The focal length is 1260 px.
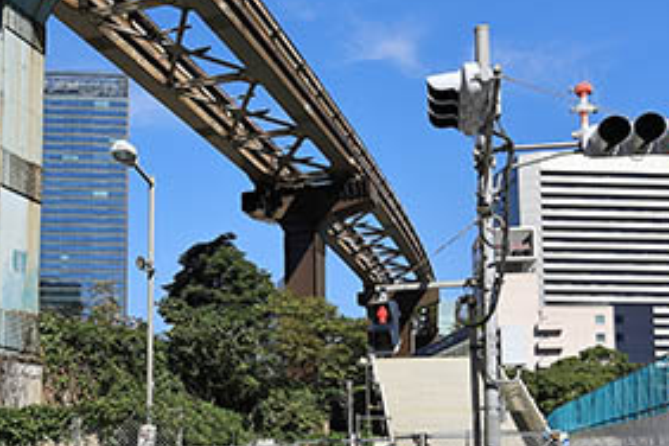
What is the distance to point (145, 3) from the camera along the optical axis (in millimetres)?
34551

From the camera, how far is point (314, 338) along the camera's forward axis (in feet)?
196

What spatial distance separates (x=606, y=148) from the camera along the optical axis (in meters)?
14.6

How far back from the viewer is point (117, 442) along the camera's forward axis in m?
24.2

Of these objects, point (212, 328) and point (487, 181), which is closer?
point (487, 181)

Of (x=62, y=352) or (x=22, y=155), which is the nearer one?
(x=22, y=155)

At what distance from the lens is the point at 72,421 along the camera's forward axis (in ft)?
74.7

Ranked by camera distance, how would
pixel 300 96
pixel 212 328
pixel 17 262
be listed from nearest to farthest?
pixel 17 262, pixel 300 96, pixel 212 328

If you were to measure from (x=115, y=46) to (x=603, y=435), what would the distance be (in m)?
33.7

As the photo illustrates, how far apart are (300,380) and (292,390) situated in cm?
392

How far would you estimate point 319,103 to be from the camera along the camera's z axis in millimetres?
46656

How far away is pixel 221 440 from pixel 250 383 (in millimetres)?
23796

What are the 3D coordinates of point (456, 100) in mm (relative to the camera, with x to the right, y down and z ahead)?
(1481, -1495, 15572)

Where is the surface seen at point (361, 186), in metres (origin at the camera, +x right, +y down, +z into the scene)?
(1.18, -1.63, 56.09)

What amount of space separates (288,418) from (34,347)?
90.8 ft

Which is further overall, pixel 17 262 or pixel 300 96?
pixel 300 96

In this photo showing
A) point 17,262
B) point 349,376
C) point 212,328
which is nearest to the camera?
point 17,262

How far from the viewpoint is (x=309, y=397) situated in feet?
186

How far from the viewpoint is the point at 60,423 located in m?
22.8

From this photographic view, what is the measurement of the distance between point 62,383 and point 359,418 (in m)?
39.2

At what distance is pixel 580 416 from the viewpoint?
233ft

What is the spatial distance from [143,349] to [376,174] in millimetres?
22046

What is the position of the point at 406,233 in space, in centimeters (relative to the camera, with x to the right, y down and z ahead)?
(420, 61, 7495)
